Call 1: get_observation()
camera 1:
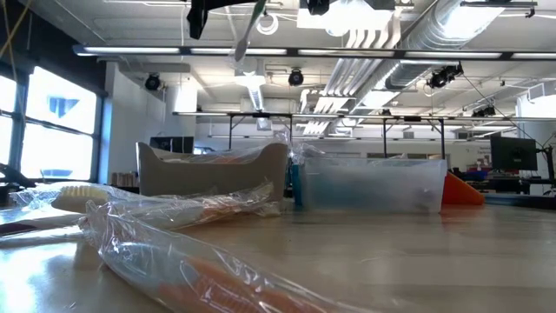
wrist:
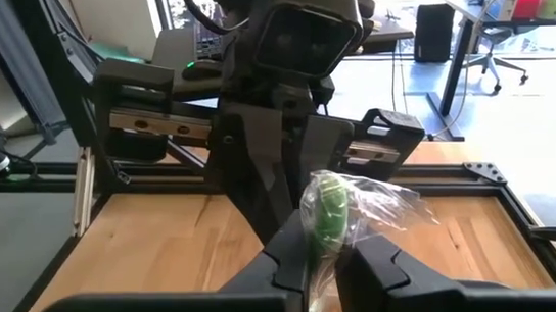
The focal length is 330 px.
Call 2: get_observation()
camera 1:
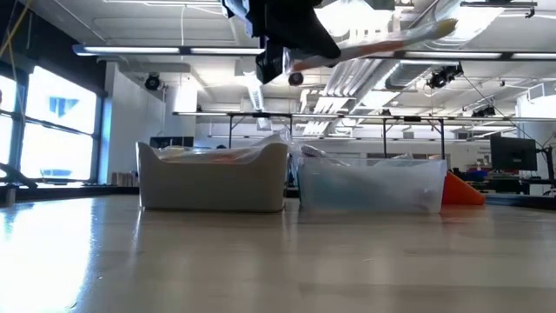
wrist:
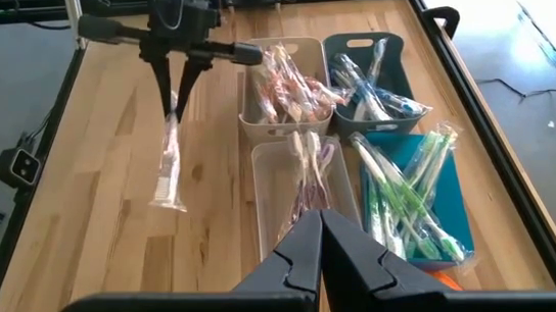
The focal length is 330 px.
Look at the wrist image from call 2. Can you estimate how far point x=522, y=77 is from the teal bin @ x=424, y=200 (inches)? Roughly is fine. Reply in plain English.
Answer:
They're about 73 inches apart.
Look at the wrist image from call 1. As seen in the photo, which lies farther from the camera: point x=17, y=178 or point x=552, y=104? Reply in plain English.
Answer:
I'd go with point x=552, y=104.
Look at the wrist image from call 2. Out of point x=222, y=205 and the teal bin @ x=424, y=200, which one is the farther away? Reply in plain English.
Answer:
That would be point x=222, y=205.
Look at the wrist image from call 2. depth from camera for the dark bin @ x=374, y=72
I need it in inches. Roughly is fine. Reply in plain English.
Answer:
Roughly 22 inches.
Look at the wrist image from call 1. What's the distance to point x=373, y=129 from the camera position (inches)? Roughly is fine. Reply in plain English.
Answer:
About 8 inches.
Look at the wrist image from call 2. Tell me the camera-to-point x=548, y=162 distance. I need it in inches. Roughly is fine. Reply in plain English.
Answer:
57 inches, roughly.
